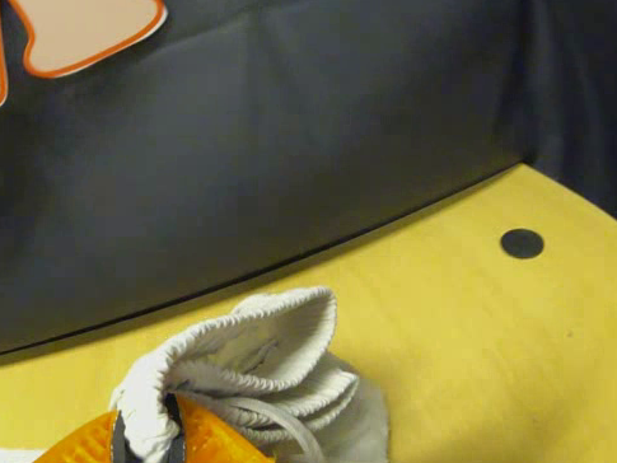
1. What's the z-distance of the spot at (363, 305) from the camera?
The camera is 45.2 centimetres from the spot at (363, 305).
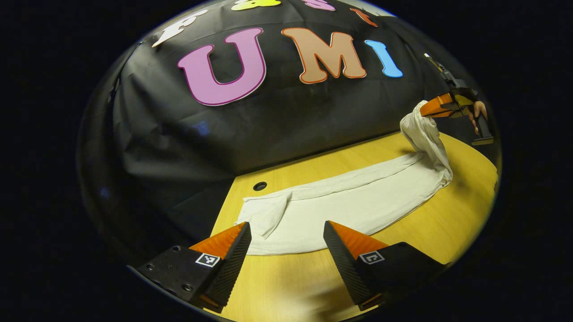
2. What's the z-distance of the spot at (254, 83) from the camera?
The camera is 36.4 centimetres from the spot at (254, 83).
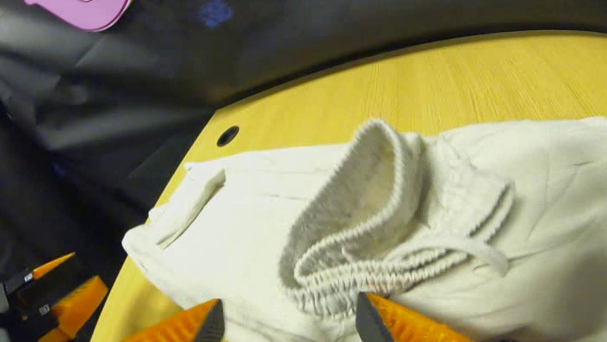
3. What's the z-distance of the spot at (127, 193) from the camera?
The camera is 59.8 centimetres from the spot at (127, 193).
